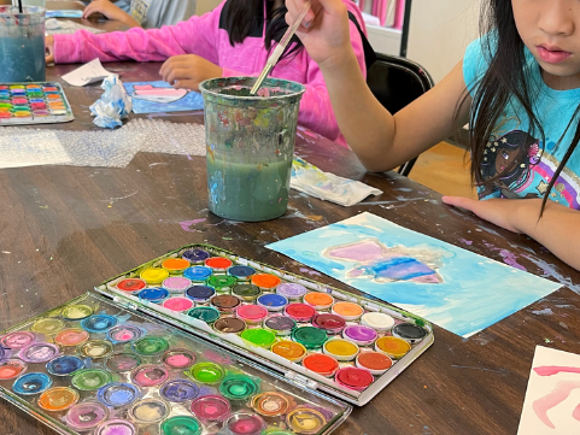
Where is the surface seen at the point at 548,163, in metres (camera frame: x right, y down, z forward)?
(0.33, -0.07, 0.93)

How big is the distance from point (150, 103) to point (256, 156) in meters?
0.53

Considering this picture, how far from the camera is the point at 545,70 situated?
90cm

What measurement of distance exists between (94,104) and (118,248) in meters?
0.52

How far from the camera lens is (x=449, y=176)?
2.90 meters

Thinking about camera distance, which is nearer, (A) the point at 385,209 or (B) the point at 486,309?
(B) the point at 486,309

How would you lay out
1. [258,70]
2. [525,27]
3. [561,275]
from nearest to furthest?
[561,275]
[525,27]
[258,70]

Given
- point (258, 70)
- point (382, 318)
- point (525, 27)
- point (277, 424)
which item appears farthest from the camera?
point (258, 70)

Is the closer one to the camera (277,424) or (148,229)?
(277,424)

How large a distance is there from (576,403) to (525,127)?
1.80 ft

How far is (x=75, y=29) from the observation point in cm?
179

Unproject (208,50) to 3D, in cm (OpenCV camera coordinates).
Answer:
(-20, -41, 166)

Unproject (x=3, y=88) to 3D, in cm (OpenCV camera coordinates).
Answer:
(-53, -24, 122)

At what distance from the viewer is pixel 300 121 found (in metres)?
1.22

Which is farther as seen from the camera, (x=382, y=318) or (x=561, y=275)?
(x=561, y=275)

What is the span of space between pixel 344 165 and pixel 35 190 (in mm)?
415

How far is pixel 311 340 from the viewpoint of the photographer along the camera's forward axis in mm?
522

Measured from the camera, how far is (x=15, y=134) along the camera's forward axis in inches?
39.5

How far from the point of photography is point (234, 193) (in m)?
0.73

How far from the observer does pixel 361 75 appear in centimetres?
93

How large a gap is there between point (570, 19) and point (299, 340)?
49 cm

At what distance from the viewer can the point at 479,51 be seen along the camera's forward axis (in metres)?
1.01

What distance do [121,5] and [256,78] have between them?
82.2 inches
